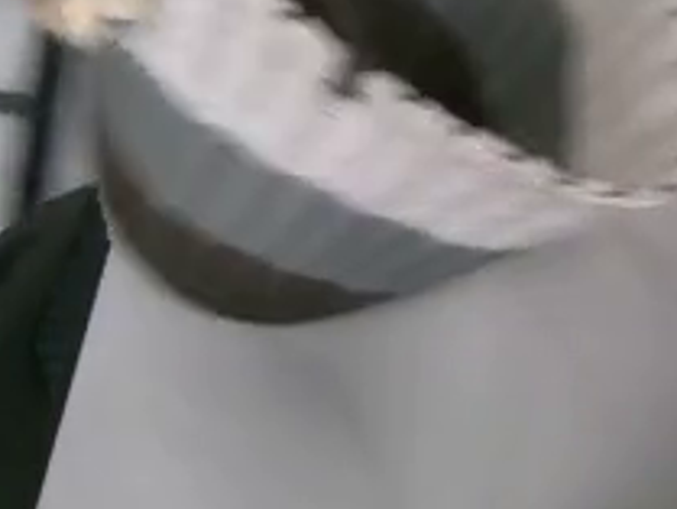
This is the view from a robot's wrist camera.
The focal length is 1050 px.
more remote of the spot at pixel (234,364) and the spot at pixel (600,1): the spot at pixel (234,364)
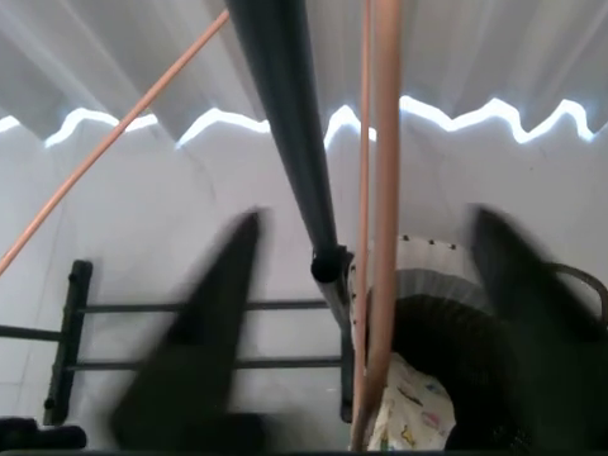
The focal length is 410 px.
more remote of the spot at pixel (489,46) and the spot at pixel (138,250): the spot at pixel (138,250)
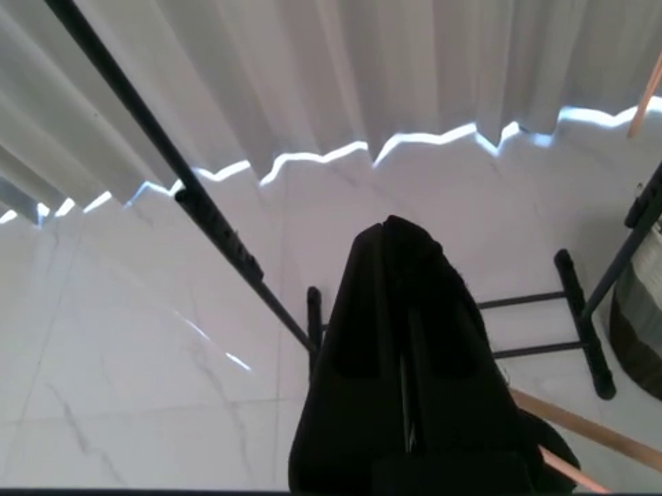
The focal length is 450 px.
more remote of the spot at pixel (128,256) and the spot at pixel (530,269): the spot at pixel (128,256)
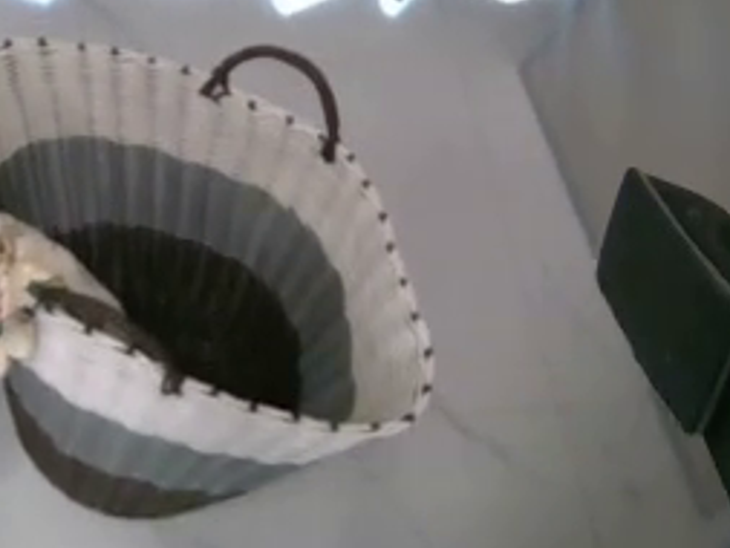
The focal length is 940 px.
more remote of the spot at pixel (388,529) and the spot at pixel (289,177): the spot at pixel (388,529)
